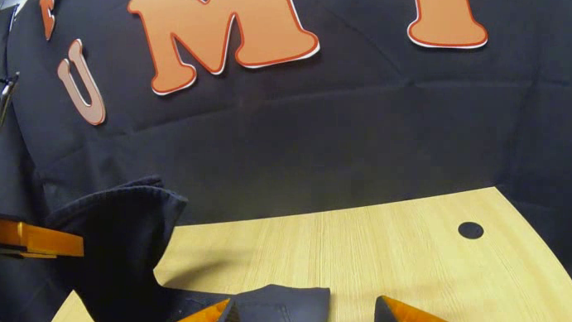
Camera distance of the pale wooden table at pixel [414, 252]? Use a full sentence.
The pale wooden table at pixel [414, 252] has a depth from the camera of 0.431 meters.

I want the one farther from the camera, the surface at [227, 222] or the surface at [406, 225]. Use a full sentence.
Comparing how far the surface at [227, 222] and the surface at [406, 225] are from the camera, the farther is the surface at [227, 222].

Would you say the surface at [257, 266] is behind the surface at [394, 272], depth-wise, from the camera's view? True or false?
true

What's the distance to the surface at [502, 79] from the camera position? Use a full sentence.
Judging by eye, the surface at [502, 79] is 0.375 meters from the camera.

